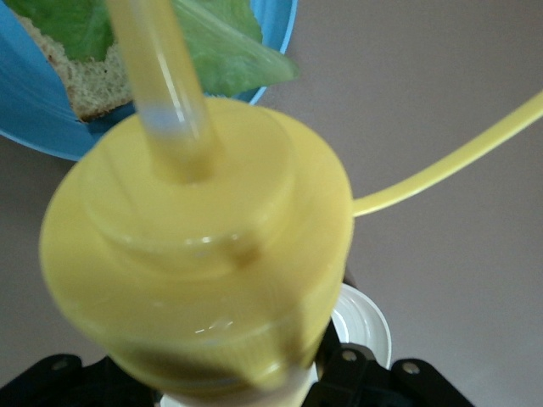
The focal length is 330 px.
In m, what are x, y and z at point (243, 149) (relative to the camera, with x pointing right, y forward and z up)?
(-0.007, 0.078, 0.013)

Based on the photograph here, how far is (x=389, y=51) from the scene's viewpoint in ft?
0.781

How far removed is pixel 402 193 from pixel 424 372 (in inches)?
6.78

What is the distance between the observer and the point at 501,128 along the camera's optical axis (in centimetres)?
26.9

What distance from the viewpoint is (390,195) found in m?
0.255

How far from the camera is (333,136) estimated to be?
0.809 feet

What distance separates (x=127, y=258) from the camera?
0.230 feet

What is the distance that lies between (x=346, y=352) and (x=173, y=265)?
2.95 inches

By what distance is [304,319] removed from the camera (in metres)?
0.079

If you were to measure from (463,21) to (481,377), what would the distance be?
0.393 m

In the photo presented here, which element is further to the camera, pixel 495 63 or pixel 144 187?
pixel 495 63

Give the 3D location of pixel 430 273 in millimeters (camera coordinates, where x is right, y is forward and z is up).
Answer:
(152, 317, -67)

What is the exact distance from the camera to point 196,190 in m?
0.073

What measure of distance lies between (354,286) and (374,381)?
0.195m

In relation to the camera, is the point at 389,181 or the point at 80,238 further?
the point at 389,181

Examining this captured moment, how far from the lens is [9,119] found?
17.1cm

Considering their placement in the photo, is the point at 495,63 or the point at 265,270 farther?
the point at 495,63

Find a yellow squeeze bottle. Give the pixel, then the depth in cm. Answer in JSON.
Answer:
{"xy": [200, 254], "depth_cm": 6.8}
